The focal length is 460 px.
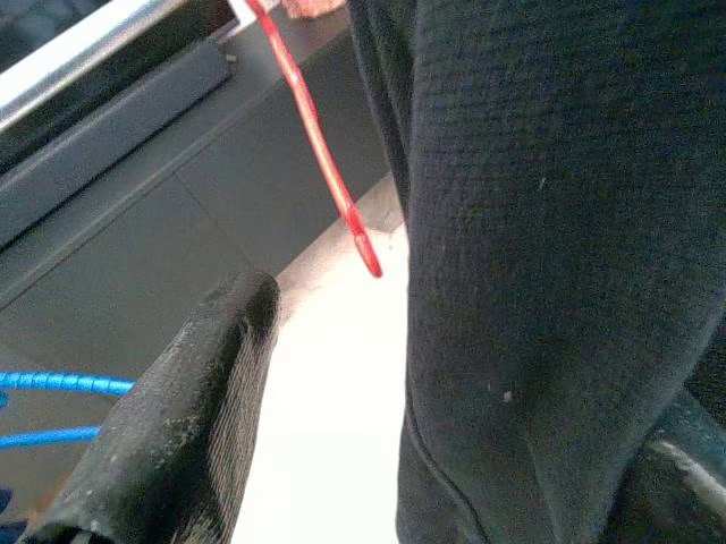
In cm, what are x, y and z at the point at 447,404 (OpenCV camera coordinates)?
(1.5, 2.5, 8.6)

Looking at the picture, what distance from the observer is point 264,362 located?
8.5 centimetres

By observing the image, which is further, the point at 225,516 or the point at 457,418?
the point at 457,418

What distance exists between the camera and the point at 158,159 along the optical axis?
70.6 centimetres

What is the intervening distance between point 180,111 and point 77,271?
0.326 m

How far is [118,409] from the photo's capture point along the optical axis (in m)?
0.062

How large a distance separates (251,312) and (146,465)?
0.031 meters

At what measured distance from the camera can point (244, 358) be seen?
73 millimetres

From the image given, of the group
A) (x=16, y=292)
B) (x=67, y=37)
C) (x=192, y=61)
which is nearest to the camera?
(x=67, y=37)

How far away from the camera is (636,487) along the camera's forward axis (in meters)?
0.062

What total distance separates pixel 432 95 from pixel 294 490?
87.4 centimetres

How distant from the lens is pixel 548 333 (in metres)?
0.067

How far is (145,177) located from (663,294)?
746 millimetres

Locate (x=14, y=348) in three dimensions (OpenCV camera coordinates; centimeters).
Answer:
(-51.5, 10.8, 65.2)

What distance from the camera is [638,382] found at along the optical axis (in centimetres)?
6.1

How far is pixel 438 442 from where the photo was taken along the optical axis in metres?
0.098

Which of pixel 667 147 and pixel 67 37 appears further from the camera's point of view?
pixel 67 37
